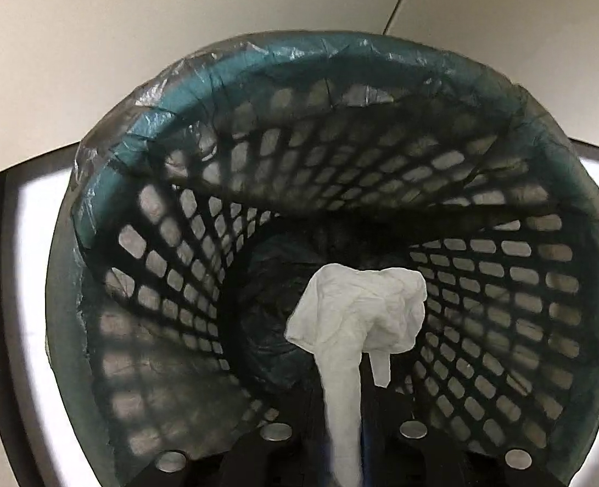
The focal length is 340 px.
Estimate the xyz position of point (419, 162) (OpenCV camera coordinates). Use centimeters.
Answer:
(7.7, -5.5, 20.9)

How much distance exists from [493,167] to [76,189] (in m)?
0.209

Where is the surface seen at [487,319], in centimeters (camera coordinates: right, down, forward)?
(13.9, 5.4, 21.8)

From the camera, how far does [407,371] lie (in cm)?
29.8

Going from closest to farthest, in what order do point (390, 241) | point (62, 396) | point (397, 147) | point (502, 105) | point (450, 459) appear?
point (450, 459), point (62, 396), point (502, 105), point (397, 147), point (390, 241)

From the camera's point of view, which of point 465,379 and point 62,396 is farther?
point 465,379

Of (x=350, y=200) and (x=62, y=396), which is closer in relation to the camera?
(x=62, y=396)

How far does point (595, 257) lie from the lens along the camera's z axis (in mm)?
127

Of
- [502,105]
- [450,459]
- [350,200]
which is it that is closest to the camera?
[450,459]

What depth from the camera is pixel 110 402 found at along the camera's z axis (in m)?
0.118

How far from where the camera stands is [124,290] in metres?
0.145

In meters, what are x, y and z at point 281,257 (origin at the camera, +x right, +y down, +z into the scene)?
(-0.017, 0.014, 0.335)

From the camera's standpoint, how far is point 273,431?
7.3 cm

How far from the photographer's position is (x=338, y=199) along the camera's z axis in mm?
297

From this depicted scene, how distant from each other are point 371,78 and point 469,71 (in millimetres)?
48

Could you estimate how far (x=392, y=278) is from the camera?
128mm

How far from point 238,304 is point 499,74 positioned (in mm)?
286

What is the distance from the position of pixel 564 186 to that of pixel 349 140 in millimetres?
129

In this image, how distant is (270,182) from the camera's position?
230 millimetres

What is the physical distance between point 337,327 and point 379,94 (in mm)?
117

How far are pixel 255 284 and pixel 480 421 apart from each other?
235mm

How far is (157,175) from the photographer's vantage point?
14.7 centimetres

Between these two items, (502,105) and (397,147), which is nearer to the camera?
(502,105)
